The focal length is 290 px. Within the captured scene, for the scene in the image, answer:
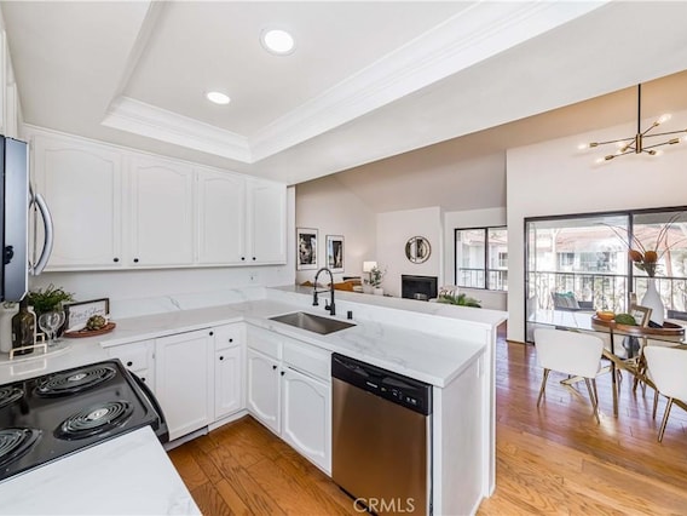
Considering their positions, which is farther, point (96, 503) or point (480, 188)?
point (480, 188)

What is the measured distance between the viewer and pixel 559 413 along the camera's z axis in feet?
9.05

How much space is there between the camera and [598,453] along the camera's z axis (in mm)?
2231

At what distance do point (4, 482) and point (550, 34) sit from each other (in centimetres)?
228

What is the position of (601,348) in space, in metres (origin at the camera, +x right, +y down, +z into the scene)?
(2.23, 0.78, 2.61)

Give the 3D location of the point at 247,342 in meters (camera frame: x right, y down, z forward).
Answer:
(-0.84, 0.73, 2.53)

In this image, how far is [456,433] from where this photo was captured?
1483 mm

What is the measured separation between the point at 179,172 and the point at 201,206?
13.3 inches

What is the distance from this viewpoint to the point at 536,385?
10.9 feet

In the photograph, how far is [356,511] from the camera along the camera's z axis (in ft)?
5.56

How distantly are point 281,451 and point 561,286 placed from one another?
14.8 ft

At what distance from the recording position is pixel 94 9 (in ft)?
3.41

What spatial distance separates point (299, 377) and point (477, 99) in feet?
6.70

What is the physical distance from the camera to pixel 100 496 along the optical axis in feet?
2.27

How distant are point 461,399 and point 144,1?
2.17 m

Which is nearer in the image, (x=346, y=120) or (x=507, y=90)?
(x=507, y=90)

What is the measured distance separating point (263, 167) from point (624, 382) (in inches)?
182

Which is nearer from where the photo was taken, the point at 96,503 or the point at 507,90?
the point at 96,503

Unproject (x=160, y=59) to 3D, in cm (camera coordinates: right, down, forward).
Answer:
(-100, -108, 156)

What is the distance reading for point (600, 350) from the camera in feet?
8.50

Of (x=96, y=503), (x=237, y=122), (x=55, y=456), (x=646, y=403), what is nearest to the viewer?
(x=96, y=503)

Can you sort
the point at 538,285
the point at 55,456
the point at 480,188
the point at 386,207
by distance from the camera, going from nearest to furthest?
the point at 55,456 < the point at 538,285 < the point at 480,188 < the point at 386,207

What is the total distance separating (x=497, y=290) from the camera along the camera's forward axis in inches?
249
